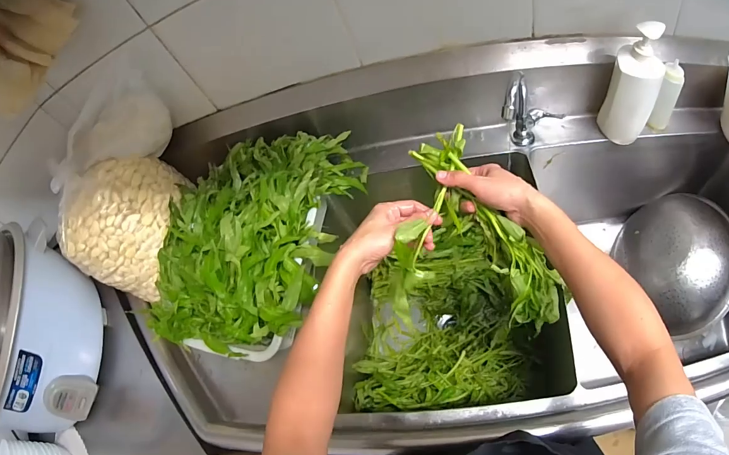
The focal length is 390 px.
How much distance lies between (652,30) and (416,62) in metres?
0.401

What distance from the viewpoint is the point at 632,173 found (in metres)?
0.760

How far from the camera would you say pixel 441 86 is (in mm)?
687

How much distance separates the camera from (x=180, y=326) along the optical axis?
0.559 metres

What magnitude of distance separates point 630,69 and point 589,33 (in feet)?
0.374

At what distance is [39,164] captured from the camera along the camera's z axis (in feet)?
1.954

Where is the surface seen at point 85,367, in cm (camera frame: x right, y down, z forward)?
(-56.2, 26.9, 59.1)

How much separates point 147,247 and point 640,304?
28.70 inches

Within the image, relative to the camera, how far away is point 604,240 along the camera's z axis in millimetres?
869

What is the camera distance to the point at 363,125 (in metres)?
0.765

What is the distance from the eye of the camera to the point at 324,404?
0.349m

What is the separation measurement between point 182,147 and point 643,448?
0.888 meters

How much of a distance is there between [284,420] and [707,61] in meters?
0.910

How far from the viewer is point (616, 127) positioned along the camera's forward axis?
0.589 metres

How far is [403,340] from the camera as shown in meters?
0.929

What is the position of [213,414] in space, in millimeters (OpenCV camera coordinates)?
(-263, 317, 574)

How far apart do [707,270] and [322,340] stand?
75.0cm

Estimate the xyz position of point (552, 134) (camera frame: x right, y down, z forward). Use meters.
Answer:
(0.368, -0.188, 0.686)
